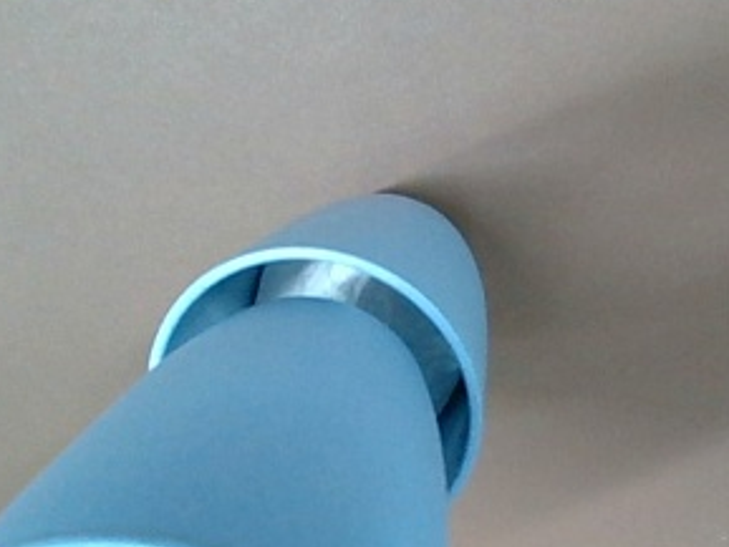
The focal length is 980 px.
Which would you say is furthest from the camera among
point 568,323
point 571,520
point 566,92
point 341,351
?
point 571,520

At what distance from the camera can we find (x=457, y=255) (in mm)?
276

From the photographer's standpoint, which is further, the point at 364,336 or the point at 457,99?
the point at 457,99

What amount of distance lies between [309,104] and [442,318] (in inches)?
5.03

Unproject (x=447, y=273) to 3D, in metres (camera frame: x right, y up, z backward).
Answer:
(0.021, 0.000, -0.240)

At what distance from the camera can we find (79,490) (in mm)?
133

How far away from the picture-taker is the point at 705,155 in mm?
290

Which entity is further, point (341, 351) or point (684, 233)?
point (684, 233)

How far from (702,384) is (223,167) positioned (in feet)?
0.56

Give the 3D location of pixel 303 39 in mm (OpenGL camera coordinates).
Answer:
(-17, 71, -305)

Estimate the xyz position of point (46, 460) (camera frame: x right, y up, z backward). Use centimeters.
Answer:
(-11.4, -6.8, -37.0)

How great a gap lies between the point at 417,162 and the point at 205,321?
4.17 inches

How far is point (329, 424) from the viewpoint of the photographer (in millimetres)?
155

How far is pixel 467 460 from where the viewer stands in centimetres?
21.8

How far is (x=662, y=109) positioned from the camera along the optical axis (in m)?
0.29

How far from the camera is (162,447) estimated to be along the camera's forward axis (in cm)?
14.1

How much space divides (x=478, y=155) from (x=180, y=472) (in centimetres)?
19.2

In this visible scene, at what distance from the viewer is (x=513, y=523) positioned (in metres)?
0.34

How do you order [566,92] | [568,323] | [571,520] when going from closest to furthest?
[566,92] → [568,323] → [571,520]

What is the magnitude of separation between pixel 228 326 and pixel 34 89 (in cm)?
17.3

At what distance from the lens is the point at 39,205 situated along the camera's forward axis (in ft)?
1.11

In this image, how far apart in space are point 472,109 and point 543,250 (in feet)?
0.16

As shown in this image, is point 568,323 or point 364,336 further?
point 568,323
